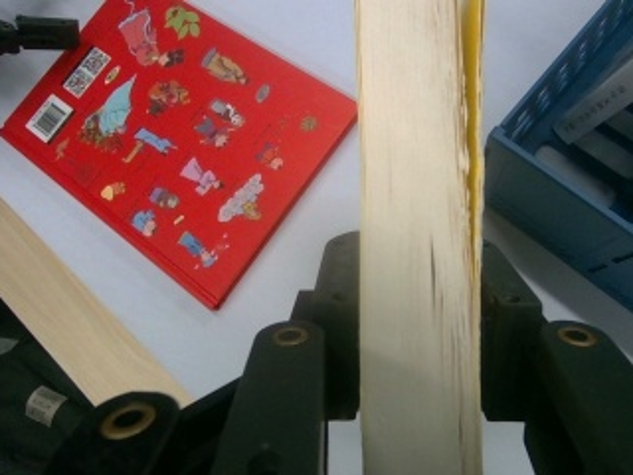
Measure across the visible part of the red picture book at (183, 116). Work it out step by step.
Real size ≈ 17.4 cm
Edges: (105, 223), (242, 36)
Apparent size = sqrt((242 - 105)^2 + (223 - 36)^2) = 232 px
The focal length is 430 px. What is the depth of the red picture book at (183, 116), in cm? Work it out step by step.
Depth = focal length * real size / apparent size = 430 * 17.4 / 232 = 32.2 cm
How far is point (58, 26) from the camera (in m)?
0.327
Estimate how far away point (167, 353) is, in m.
0.296
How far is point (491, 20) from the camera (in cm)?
31.3
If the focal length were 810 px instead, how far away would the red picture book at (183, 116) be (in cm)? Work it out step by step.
Depth = focal length * real size / apparent size = 810 * 17.4 / 232 = 60.7 cm
